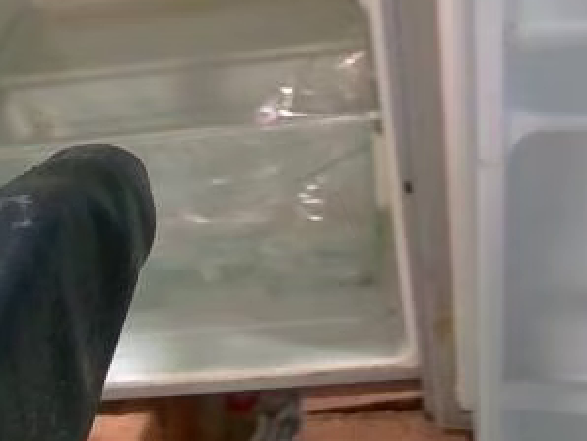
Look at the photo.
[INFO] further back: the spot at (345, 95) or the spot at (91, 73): spot at (91, 73)
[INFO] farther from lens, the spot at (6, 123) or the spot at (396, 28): spot at (6, 123)
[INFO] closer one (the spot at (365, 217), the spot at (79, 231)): spot at (79, 231)
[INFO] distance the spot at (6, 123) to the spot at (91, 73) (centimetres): 9.7
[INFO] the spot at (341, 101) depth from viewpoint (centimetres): 64.3
